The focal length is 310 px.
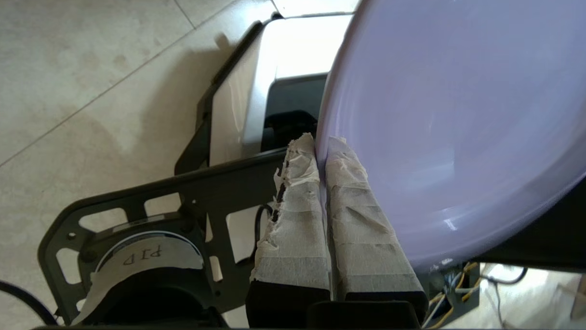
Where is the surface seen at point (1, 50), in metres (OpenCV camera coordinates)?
(-0.505, -0.198, 0.542)

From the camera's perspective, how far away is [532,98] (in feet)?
0.634

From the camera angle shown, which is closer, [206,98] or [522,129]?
[522,129]

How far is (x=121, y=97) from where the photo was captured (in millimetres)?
635

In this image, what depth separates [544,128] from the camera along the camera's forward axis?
0.659ft

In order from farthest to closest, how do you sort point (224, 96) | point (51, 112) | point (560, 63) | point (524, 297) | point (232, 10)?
1. point (524, 297)
2. point (232, 10)
3. point (51, 112)
4. point (224, 96)
5. point (560, 63)

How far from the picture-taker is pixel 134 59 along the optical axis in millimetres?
627

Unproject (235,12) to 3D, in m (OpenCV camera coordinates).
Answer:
(-0.124, -0.330, 0.679)

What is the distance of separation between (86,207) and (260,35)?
34.2cm

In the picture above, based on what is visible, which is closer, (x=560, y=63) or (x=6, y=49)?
(x=560, y=63)

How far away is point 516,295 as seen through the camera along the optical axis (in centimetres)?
163.7

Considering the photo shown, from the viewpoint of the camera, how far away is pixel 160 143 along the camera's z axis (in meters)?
0.690

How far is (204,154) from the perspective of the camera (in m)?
0.516

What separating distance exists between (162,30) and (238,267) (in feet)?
1.741

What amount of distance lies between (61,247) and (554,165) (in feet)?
1.204

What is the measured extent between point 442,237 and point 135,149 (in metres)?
0.643

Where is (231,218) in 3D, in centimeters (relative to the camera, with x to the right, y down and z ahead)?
(-6.1, 5.3, 31.0)

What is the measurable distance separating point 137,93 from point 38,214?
0.314m

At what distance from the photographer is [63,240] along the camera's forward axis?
25.0 centimetres

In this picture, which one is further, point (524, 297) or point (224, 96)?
point (524, 297)

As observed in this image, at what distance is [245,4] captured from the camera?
0.683m

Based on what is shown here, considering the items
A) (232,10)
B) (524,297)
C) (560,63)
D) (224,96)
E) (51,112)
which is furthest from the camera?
(524,297)

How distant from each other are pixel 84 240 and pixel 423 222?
0.265 meters
